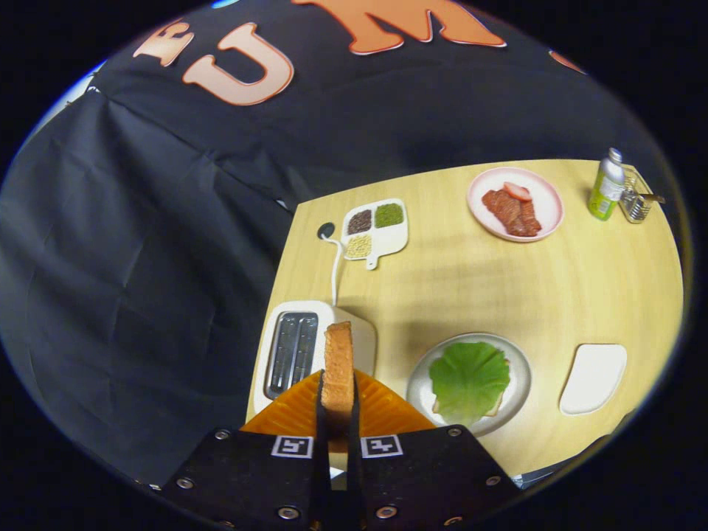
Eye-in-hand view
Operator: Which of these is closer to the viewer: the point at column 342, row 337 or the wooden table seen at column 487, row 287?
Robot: the point at column 342, row 337
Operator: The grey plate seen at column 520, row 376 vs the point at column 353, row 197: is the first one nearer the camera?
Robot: yes
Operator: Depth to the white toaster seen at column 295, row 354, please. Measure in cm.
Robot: approx. 30.2cm
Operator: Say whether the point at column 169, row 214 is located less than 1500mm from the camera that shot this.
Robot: yes
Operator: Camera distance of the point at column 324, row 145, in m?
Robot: approx. 0.670m
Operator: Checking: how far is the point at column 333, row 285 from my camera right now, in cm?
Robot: approx. 52.6cm
